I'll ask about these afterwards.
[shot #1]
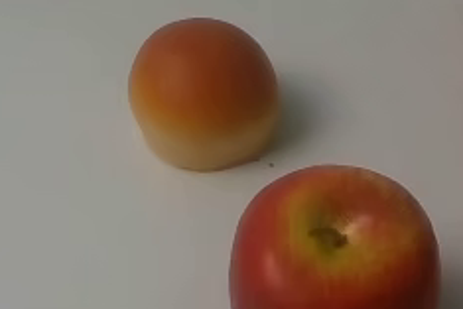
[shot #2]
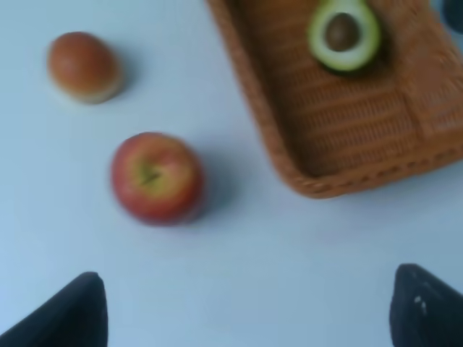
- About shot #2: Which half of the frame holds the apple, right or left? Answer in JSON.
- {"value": "left"}
